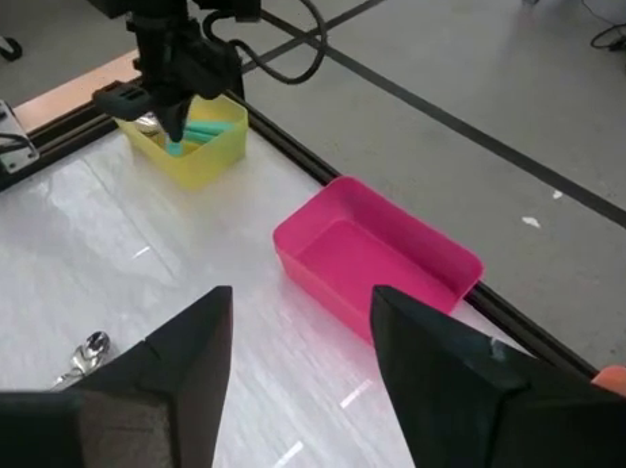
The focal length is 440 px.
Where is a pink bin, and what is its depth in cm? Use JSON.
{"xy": [354, 245], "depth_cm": 52.6}
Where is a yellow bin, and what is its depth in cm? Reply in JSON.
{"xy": [194, 169], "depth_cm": 57.1}
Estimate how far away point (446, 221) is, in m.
1.565
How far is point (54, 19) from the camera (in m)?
2.771
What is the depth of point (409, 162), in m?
1.753
